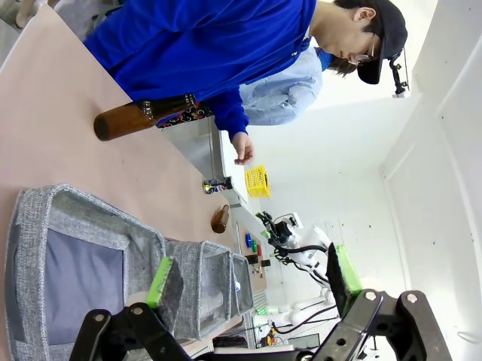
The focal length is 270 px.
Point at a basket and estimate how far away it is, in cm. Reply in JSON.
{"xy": [257, 177], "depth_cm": 244.9}
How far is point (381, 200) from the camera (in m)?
3.529
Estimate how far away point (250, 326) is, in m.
1.851
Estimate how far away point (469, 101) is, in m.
1.397
